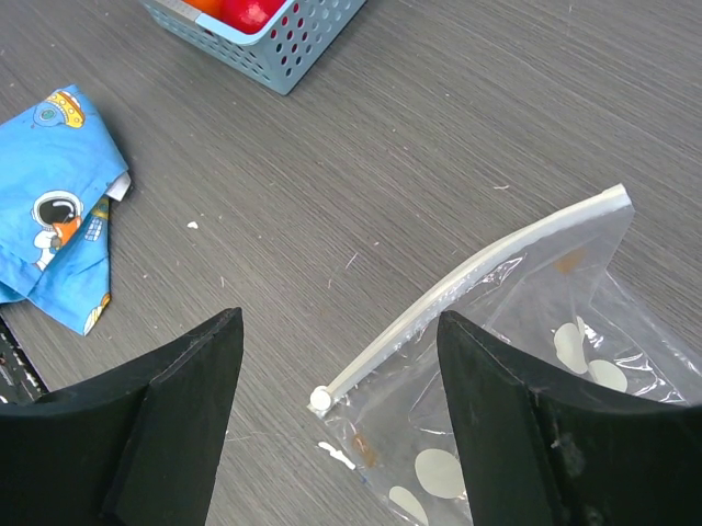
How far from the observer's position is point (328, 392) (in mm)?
322

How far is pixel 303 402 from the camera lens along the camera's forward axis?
33.4cm

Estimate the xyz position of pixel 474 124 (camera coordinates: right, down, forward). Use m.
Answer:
(0.113, -0.125, 0.374)

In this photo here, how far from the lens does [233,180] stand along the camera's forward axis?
402 mm

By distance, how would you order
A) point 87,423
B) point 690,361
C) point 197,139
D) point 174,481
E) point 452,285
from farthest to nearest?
point 197,139, point 690,361, point 452,285, point 174,481, point 87,423

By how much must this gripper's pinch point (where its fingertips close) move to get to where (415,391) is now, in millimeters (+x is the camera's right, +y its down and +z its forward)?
(45, 57, 111)

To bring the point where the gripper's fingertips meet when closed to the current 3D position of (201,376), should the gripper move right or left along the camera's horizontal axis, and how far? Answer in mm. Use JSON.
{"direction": "left", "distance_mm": 34}

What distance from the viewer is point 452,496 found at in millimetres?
237

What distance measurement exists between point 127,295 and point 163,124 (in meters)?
0.178

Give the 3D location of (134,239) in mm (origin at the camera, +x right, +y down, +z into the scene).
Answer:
(-198, -27, 403)

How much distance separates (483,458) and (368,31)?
0.425 meters

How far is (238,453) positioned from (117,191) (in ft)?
0.862

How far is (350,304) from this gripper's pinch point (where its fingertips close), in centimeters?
19.9

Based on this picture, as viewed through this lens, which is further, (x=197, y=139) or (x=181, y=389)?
(x=197, y=139)

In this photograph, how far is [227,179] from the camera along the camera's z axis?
403mm

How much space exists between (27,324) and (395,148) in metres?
0.376

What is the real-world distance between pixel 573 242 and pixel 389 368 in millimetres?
142

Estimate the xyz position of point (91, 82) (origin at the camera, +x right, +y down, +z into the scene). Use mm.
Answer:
(-280, -204, 470)

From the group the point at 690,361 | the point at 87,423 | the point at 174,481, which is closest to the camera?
the point at 87,423

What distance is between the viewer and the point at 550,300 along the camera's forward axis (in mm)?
272

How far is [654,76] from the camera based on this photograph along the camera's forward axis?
35.6 cm

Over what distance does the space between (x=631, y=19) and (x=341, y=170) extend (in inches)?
11.30

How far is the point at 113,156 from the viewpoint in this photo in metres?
0.406

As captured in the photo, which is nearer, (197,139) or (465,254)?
(465,254)

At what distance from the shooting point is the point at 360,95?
15.85 inches

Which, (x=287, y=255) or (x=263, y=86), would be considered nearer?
(x=287, y=255)

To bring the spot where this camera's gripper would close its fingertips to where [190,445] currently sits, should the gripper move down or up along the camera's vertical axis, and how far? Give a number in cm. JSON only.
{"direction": "down", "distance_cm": 2.4}
